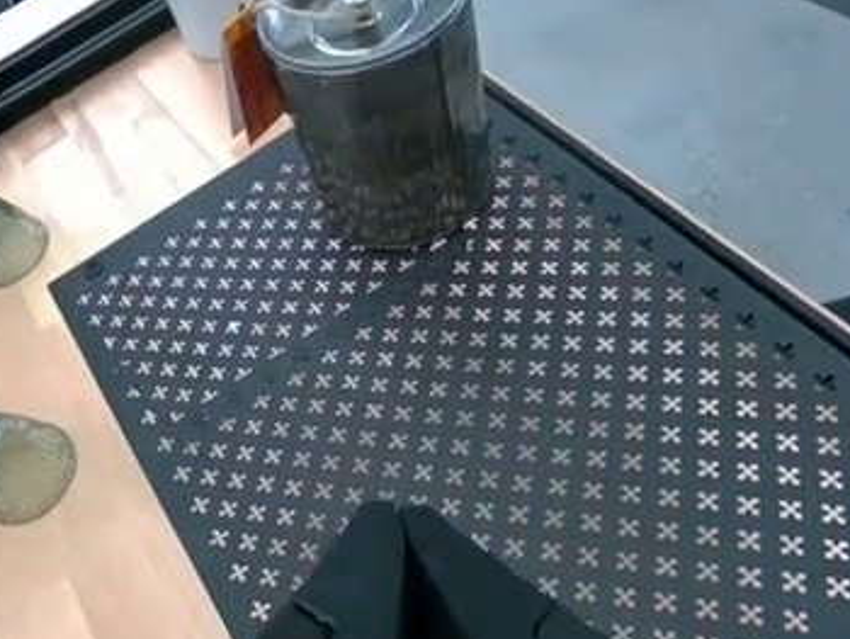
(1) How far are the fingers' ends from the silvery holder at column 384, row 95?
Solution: 8 inches
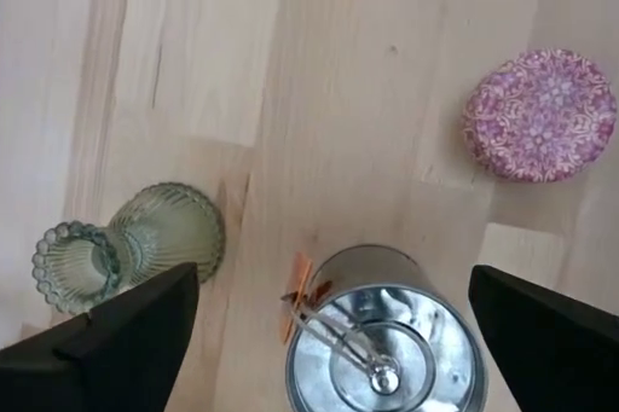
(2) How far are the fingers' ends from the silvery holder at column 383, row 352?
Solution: 2 inches
